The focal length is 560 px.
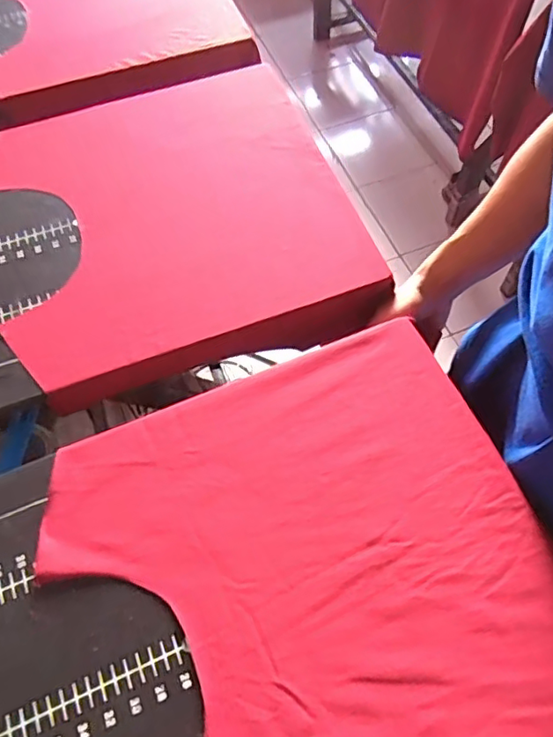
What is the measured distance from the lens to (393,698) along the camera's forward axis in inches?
17.08

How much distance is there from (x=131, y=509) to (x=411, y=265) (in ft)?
4.771

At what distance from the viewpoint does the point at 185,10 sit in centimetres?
84.5

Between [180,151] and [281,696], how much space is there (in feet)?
2.002

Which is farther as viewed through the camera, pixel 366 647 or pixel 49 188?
pixel 49 188

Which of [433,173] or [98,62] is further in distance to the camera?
[433,173]

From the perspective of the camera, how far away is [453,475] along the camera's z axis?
1.672ft

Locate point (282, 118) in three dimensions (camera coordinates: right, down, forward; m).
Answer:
(0.008, -0.343, 0.748)

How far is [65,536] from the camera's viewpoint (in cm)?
49.2

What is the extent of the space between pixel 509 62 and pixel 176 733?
3.870 feet

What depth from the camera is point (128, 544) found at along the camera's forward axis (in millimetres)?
484

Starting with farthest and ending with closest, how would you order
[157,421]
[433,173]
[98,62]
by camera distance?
[433,173] > [98,62] > [157,421]

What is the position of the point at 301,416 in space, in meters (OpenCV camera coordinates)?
(0.025, 0.044, 0.543)

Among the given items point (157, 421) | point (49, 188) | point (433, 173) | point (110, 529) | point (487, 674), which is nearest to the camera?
point (487, 674)

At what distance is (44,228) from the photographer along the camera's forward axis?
0.665 m

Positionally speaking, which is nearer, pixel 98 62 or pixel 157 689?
pixel 157 689

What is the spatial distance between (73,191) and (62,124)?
0.434ft

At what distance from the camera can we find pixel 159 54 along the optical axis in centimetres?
81.5

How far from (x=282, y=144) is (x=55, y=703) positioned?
64.5cm

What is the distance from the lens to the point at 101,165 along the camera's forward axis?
0.693 m

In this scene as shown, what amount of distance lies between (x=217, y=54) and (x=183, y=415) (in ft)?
1.962

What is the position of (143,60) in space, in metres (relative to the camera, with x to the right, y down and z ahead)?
(-0.197, -0.457, 0.811)

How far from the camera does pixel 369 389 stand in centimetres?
55.4
